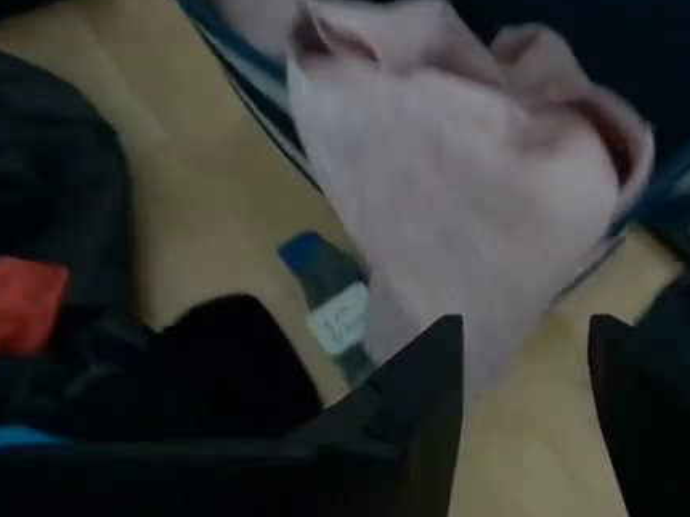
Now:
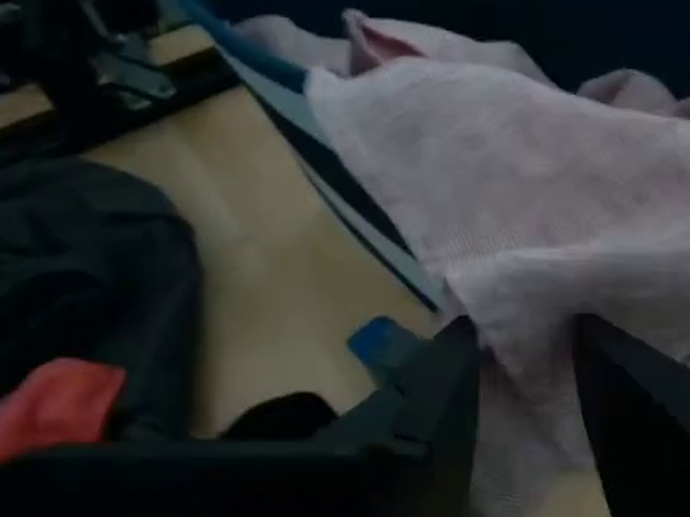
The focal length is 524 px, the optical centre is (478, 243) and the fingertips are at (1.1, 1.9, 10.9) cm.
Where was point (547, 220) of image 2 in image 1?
[447, 231]
